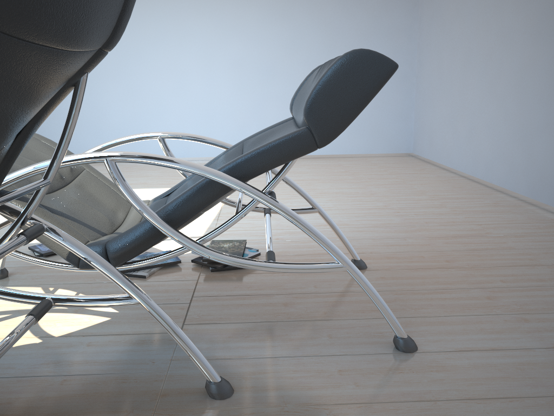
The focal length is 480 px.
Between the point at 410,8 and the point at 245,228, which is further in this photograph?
the point at 410,8

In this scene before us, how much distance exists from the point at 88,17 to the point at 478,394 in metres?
1.34

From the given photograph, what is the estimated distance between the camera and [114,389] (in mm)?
1394

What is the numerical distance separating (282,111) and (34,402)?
17.0 ft

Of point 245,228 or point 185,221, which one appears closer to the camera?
point 185,221

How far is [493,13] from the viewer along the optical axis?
161 inches

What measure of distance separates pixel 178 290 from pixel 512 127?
3036 millimetres

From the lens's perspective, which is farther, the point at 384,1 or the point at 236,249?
the point at 384,1

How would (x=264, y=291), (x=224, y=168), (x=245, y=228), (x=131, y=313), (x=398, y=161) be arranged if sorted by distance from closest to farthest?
(x=224, y=168)
(x=131, y=313)
(x=264, y=291)
(x=245, y=228)
(x=398, y=161)

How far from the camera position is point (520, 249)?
8.37 ft

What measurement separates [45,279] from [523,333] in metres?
2.03

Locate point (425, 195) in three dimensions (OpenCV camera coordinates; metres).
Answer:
(1.21, -0.10, 3.92)

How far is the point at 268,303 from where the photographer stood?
76.7 inches

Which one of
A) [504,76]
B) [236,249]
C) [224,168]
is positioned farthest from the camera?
[504,76]

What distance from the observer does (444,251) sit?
255cm

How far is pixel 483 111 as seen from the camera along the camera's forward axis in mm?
4302

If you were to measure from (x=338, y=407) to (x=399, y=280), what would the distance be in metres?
0.97

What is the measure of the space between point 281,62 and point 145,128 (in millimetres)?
1926

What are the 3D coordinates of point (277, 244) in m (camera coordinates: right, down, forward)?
(0.00, 0.20, 2.72)

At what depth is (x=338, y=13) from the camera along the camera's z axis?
19.4ft

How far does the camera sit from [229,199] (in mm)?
2229

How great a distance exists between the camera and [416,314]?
1832 mm

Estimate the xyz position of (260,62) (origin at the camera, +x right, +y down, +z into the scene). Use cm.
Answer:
(-21, -182, 602)
